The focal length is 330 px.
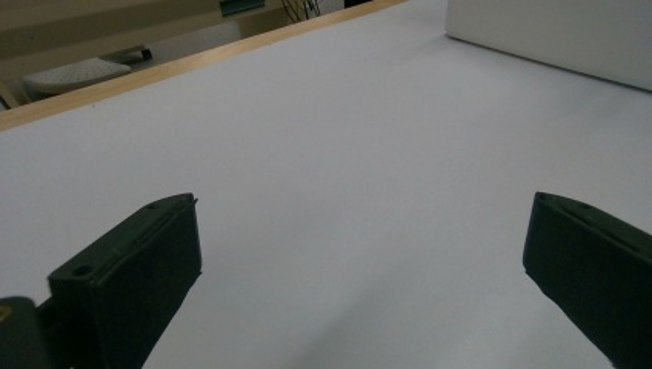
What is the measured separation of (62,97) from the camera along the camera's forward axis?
0.38m

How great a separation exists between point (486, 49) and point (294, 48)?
0.755 ft

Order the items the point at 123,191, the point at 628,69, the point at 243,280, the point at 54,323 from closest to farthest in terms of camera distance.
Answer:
the point at 54,323
the point at 243,280
the point at 123,191
the point at 628,69

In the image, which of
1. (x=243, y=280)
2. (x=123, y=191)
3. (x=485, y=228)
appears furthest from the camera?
(x=123, y=191)

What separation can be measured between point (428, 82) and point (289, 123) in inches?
5.99

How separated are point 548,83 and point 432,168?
0.19 meters

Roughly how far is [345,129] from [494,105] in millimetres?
141

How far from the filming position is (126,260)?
0.06 m

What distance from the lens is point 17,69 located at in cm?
106.7

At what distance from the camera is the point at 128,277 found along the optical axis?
0.207ft

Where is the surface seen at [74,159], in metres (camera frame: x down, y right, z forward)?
(-0.020, -0.198, 0.260)

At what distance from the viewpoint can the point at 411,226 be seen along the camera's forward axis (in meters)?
0.20

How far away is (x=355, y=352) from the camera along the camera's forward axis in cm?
14.9

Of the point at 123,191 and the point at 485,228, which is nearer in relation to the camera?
the point at 485,228

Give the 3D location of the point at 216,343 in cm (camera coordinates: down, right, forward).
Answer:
(7.4, -5.1, 15.4)

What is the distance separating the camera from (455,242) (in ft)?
0.63

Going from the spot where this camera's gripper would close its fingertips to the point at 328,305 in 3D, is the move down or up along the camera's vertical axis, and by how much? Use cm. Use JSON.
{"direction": "down", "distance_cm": 5.3}

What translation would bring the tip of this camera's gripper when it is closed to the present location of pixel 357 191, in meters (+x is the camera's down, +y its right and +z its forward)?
(-0.003, 0.011, 0.112)

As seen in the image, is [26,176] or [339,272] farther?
[26,176]

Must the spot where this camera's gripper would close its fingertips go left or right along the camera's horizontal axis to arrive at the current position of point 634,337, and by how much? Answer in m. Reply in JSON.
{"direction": "right", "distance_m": 0.049}

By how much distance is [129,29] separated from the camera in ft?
3.98

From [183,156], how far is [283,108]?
0.10 meters

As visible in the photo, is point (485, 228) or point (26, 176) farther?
point (26, 176)

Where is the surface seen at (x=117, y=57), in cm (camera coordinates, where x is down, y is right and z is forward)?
(-69.9, -115.0, 182.4)

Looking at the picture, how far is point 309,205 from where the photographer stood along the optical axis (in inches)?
8.56

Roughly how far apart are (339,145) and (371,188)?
5.4 centimetres

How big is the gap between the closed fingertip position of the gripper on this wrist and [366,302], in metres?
0.07
